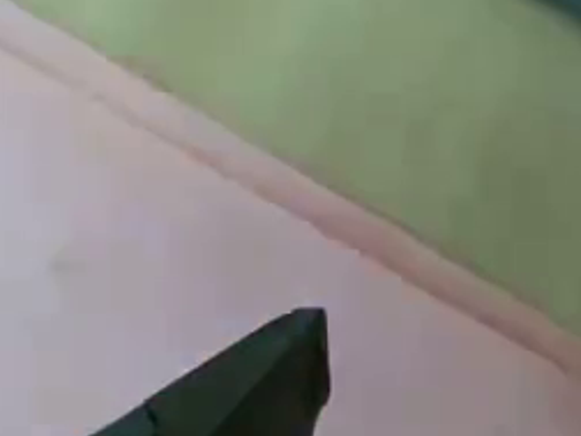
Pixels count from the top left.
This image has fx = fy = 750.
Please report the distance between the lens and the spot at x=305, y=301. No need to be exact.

Around 16 cm.

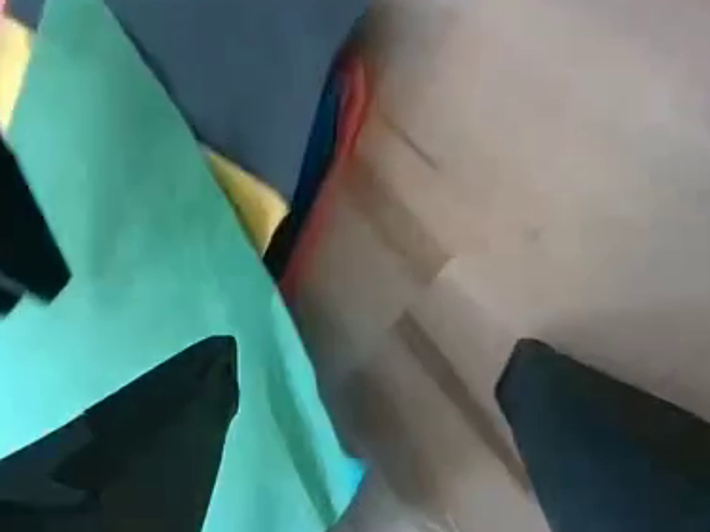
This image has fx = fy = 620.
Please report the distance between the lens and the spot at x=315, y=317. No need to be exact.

Around 13 cm.

